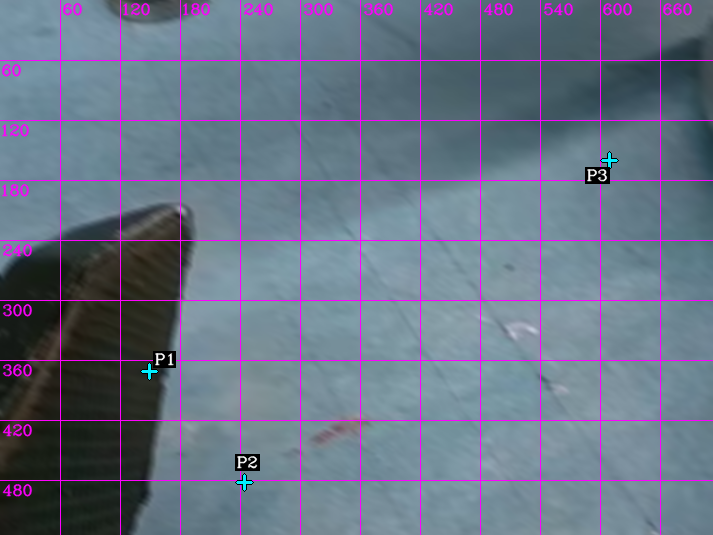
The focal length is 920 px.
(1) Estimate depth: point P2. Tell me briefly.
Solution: Point P2 sits 0.115 m from the camera.
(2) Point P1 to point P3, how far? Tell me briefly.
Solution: Between point P1 and point P3, the distance is 0.086 m.
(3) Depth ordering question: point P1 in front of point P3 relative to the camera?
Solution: yep
